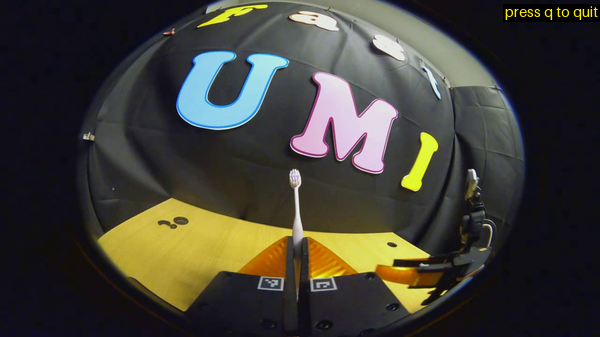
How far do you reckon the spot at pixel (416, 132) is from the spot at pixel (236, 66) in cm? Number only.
73.5

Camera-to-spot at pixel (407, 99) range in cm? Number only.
44.0

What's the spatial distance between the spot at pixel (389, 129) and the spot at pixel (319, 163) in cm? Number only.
30.9

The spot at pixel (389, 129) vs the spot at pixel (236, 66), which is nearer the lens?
spot at pixel (236, 66)

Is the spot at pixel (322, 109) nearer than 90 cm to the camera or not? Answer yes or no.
Yes.

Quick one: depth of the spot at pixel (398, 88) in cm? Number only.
42.2

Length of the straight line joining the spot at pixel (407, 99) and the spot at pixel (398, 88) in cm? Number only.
6.7

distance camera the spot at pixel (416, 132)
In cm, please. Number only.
48.7

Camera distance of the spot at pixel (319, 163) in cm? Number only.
45.7

